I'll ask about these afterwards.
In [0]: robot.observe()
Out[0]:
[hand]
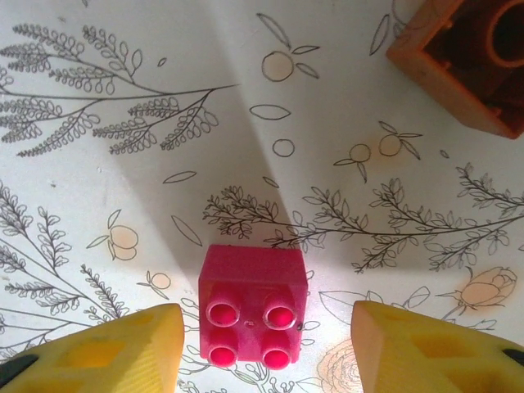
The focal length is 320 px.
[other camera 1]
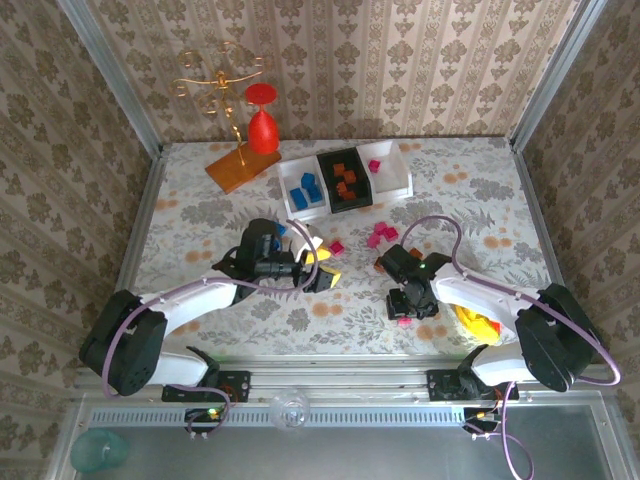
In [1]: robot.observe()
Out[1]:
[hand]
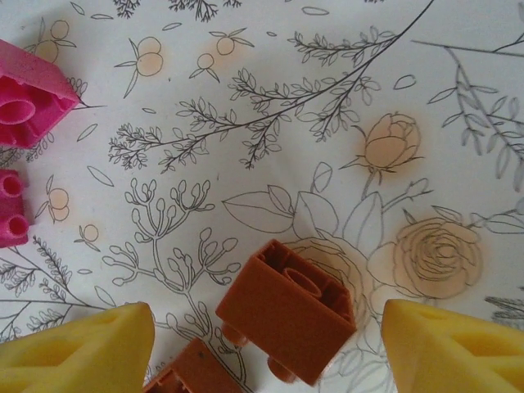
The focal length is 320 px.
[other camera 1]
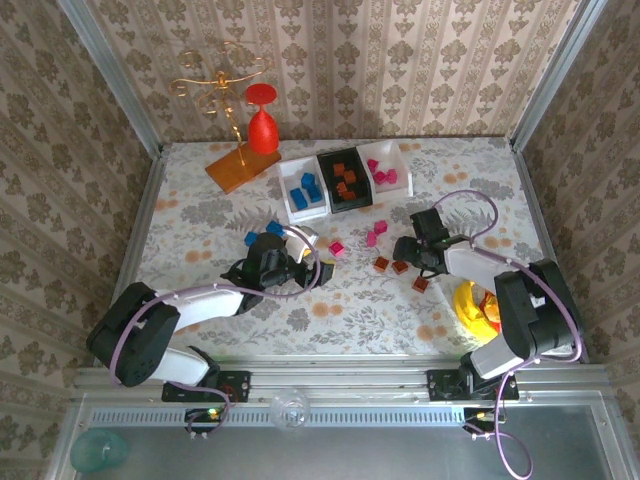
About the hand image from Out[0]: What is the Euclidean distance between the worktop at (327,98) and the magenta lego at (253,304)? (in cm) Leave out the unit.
6.2
